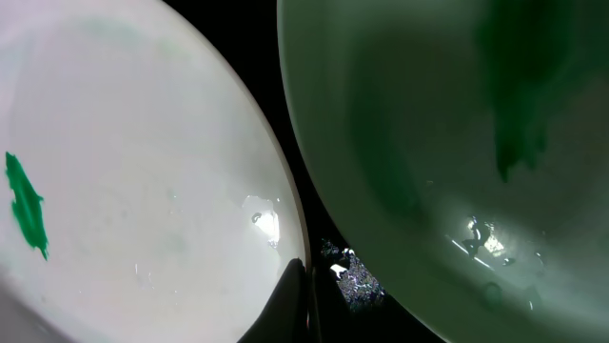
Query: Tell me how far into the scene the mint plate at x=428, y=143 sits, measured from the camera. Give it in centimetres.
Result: 8.5 cm
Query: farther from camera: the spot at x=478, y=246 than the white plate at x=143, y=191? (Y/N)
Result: N
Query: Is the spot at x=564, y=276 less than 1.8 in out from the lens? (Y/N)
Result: N
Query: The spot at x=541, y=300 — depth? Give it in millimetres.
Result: 88 mm
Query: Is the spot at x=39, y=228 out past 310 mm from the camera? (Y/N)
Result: N
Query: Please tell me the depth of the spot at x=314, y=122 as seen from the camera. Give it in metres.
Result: 0.084 m
